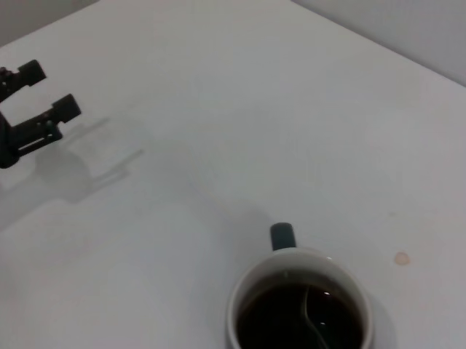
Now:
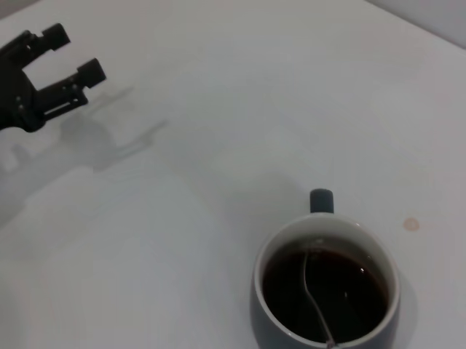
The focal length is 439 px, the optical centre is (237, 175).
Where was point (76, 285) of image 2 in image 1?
[49, 324]
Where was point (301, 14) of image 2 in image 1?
[277, 45]
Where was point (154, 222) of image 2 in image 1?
[131, 256]
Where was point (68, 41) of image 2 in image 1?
[45, 77]
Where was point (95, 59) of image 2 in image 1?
[70, 95]
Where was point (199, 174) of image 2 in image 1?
[177, 206]
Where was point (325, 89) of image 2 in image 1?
[302, 119]
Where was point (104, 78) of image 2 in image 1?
[79, 113]
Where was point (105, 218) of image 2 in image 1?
[80, 253]
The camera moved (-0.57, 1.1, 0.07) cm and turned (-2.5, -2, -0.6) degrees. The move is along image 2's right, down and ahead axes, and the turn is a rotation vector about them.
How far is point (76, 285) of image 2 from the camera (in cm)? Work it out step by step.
In image 1: (49, 324)
Lens distortion: small
Corrected for the turn = (49, 324) rotated by (2.5, 2, 0.6) degrees = (68, 299)
Disparity in y = 299 - 285 = 14 px
Pixels from centre = 299 - 175 = 124 px
Depth = (focal length × move down - pixels from centre × move ahead) / disparity = (439 × 1.1 - 124 × 0.07) / 14 = (482.9 - 8.68) / 14 = 474.22 / 14 = 33.9 cm
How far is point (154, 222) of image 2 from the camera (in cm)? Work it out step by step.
In image 1: (131, 256)
Lens distortion: small
Corrected for the turn = (131, 256) rotated by (2.5, 2, 0.6) degrees = (147, 235)
Disparity in y = 235 - 222 = 13 px
Pixels from centre = 235 - 175 = 60 px
Depth = (focal length × move down - pixels from centre × move ahead) / disparity = (439 × 1.1 - 60 × 0.07) / 13 = (482.9 - 4.2) / 13 = 478.7 / 13 = 36.8 cm
